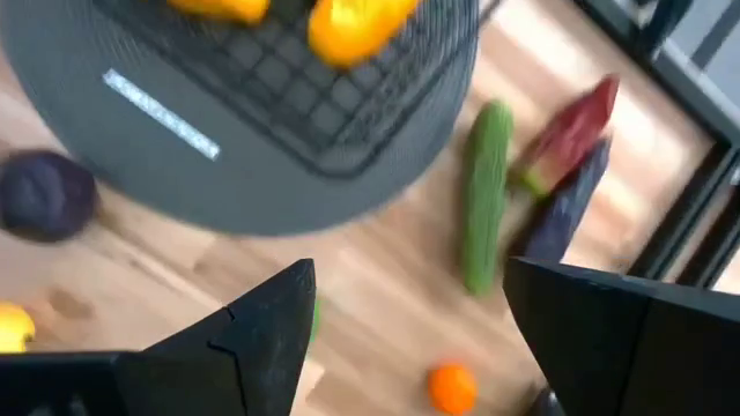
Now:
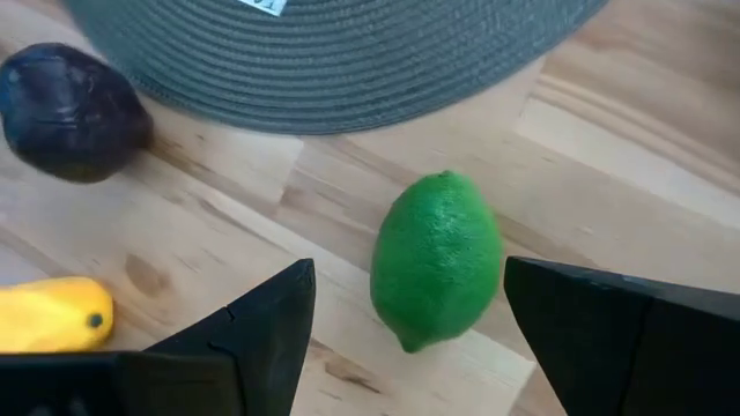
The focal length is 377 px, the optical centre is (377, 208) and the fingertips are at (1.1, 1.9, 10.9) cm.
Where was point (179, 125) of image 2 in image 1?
[122, 205]
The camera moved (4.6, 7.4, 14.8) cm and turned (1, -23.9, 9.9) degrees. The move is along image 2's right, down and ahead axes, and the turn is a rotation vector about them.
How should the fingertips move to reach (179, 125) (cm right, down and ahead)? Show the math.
Match in image 1: (122, 205)
Lens distortion: small
With the camera's turn undone = (122, 205) rotated by (-1, 23.9, -9.9) degrees = (312, 236)
Parallax in x = 312 - 179 = 133 px
Pixels from centre = 312 - 377 = -65 px
Depth = (focal length * move right - pixels from centre * move ahead) / parallax = (377 * 4.6 - (-65) * 14.8) / 133 = (1734.2 - (-962)) / 133 = 2696.2 / 133 = 20.3 cm
Right of the camera = (x - centre x) * depth / focal length = (179 - 377) * 20.3 / 377 = -10.7 cm
Down from the camera = (y - centre y) * depth / focal length = (125 - 208) * 20.3 / 377 = -4.5 cm
Offset = (right, down, depth) - fingertips = (-10.7, -4.5, 20.3) - (1.1, 1.9, 10.9) = (-11.8, -6.4, 9.4) cm
Between the fingers? no
